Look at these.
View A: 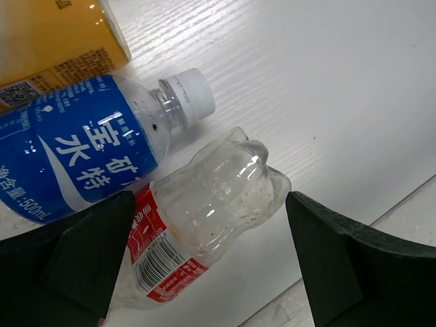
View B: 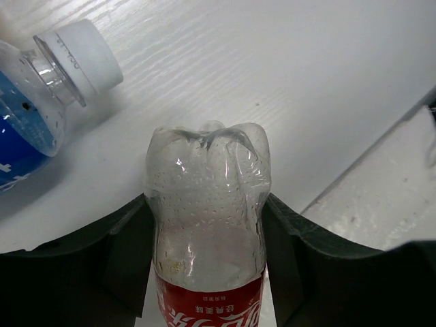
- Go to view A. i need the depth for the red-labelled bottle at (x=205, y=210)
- 13.8 centimetres
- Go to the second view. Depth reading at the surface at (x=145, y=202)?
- 12.5 centimetres
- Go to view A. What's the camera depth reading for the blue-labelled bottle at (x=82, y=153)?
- 12.0 centimetres
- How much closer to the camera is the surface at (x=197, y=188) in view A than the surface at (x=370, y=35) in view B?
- 7.2 centimetres
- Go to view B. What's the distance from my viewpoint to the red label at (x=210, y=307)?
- 11.1 centimetres
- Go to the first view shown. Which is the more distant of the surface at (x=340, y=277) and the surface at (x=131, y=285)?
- the surface at (x=131, y=285)
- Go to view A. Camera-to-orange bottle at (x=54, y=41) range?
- 11.8 centimetres
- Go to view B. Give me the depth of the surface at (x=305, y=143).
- 20.7 centimetres
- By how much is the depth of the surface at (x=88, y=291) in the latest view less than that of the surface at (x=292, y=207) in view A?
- 6.9 centimetres
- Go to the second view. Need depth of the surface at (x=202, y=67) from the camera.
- 16.8 centimetres
